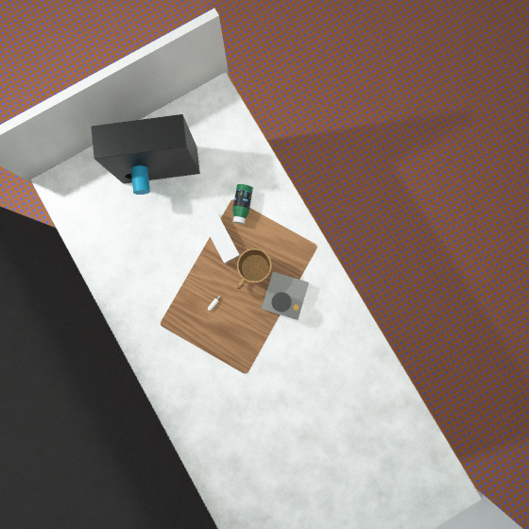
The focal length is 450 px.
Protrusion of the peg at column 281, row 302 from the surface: 5 cm
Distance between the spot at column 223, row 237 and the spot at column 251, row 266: 10 cm
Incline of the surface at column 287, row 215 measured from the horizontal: 0°
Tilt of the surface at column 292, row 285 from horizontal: 0°
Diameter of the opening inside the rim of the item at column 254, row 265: 8 cm
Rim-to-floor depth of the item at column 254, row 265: 7 cm
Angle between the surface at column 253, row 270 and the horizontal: 0°
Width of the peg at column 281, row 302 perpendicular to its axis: 5 cm
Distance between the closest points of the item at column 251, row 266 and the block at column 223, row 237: 1 cm
